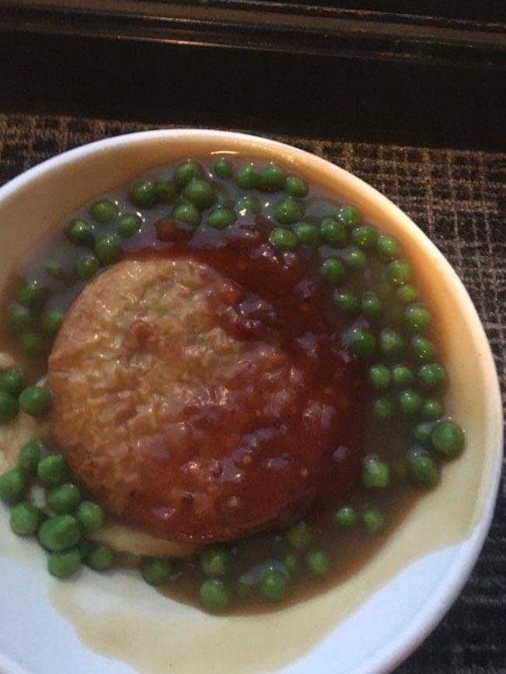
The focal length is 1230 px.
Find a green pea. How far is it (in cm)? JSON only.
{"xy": [59, 533], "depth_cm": 32.2}
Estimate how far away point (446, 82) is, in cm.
41.2
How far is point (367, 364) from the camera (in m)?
0.35
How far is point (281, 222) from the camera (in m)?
0.36
